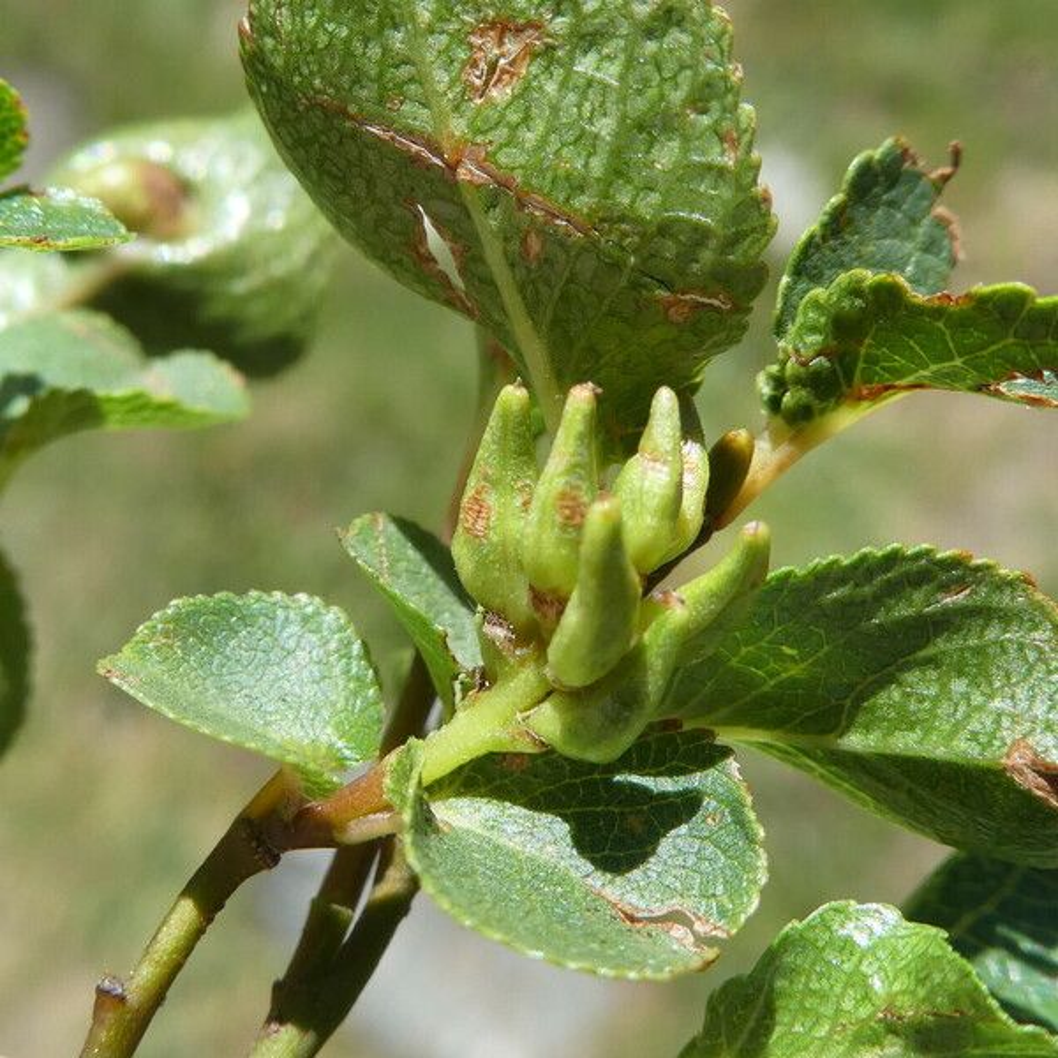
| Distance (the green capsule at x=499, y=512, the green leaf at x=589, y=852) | 11 millimeters |
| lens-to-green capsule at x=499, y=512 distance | 69 millimeters |
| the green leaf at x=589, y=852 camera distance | 72 millimeters |
